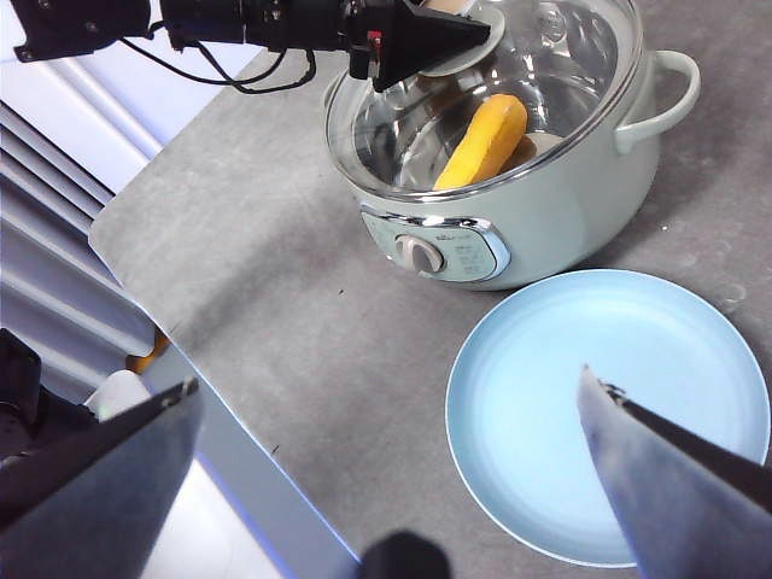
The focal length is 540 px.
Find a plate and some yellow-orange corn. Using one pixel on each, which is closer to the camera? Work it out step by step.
Plate: pixel (531, 410), depth ≈ 39.2 cm
Yellow-orange corn: pixel (481, 138), depth ≈ 44.5 cm
Compare the depths: 39.2 < 44.5
Answer: plate
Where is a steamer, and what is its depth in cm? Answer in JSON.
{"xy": [530, 204], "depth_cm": 35.9}
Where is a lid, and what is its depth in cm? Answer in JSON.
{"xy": [568, 50], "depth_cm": 45.8}
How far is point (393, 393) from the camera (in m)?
0.449
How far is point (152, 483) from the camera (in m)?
0.105
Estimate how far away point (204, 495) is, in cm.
47.6
